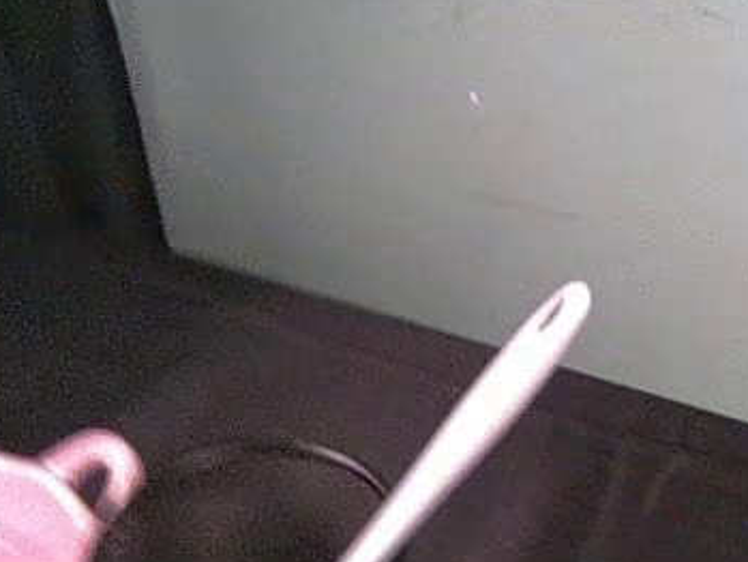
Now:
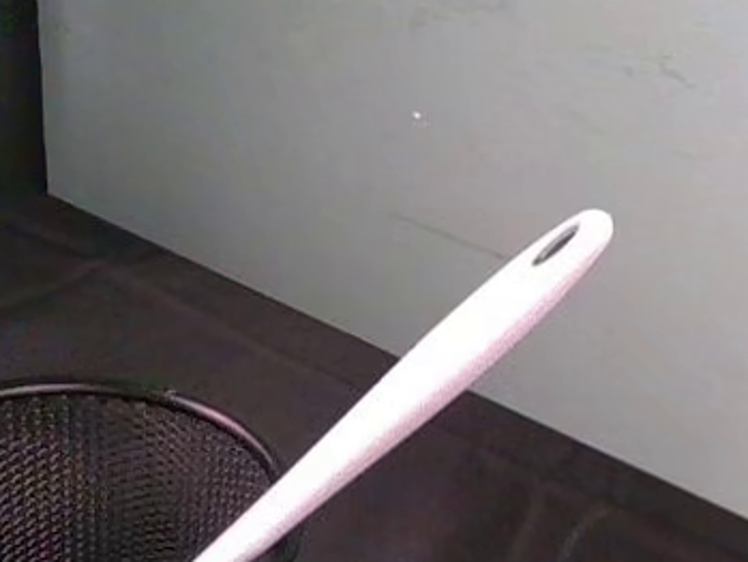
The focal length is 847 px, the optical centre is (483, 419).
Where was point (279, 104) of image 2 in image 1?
[349, 110]
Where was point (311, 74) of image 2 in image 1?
[372, 78]
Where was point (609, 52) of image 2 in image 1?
[643, 4]
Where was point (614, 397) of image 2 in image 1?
[704, 329]
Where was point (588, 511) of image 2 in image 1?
[666, 462]
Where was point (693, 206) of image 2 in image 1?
out of view
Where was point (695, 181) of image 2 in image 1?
out of view
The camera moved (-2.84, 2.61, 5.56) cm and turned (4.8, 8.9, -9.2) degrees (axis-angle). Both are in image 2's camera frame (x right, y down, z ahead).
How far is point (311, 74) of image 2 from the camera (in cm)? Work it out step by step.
In image 1: (372, 78)
Lens distortion: small
With the camera's turn undone = (372, 78) rotated by (-4.8, -8.9, 9.2) degrees = (291, 126)
Parallax in y = 126 - 74 = 52 px
Pixels from centre = 126 - 419 = -293 px
Depth = (focal length * move down - pixels from centre * move ahead) / parallax = (847 * 2.61 - (-293) * 5.56) / 52 = (2210.67 - (-1629.08)) / 52 = 3839.75 / 52 = 73.8 cm
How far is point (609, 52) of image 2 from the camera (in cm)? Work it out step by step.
In image 1: (643, 4)
Lens distortion: small
With the camera's turn undone = (643, 4) rotated by (-4.8, -8.9, 9.2) degrees = (562, 115)
Parallax in y = 115 - 52 = 63 px
Pixels from centre = 115 - 419 = -304 px
Depth = (focal length * move down - pixels from centre * move ahead) / parallax = (847 * 2.61 - (-304) * 5.56) / 63 = (2210.67 - (-1690.24)) / 63 = 3900.91 / 63 = 61.9 cm
